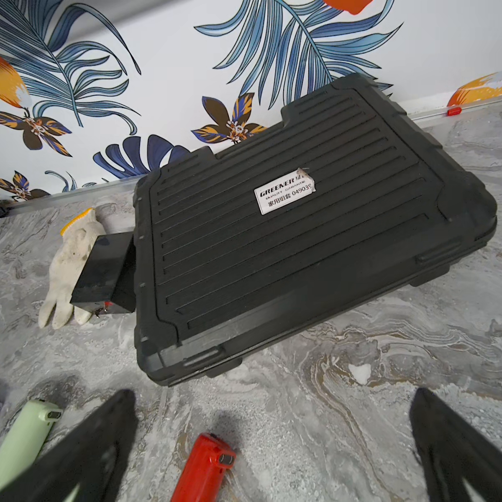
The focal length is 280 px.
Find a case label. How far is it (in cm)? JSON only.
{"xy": [291, 187], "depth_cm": 31.6}
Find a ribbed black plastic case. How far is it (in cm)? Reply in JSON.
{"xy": [241, 276], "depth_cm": 27.8}
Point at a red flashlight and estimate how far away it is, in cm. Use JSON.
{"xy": [213, 457], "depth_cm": 24.7}
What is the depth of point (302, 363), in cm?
29.6
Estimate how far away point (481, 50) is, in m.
0.378
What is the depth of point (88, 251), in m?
0.446
